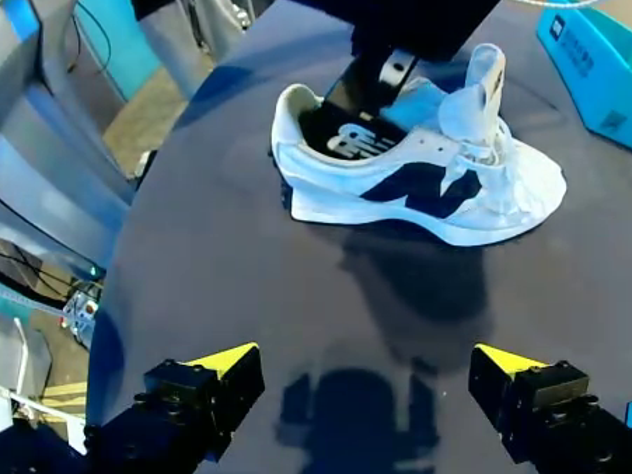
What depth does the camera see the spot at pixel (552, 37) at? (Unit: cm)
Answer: 35.1
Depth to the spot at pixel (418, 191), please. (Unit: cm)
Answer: 22.3
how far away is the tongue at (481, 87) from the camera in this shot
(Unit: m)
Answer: 0.142
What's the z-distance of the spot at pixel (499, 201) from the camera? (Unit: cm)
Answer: 21.3
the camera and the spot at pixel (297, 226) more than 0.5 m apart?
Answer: No
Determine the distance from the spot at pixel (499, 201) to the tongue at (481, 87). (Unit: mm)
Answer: 111
